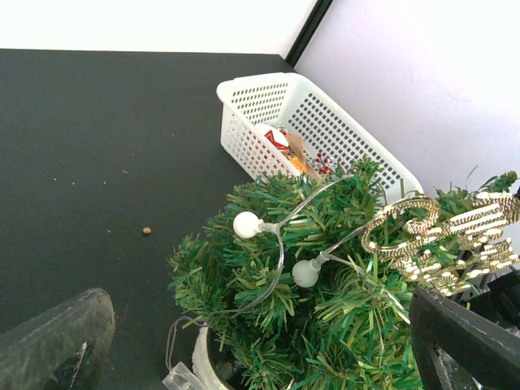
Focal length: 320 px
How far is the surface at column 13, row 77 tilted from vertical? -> about 90°
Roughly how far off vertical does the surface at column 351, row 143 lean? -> about 16°
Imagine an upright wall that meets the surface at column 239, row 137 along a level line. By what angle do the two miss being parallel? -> about 18°
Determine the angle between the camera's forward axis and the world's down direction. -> about 48°
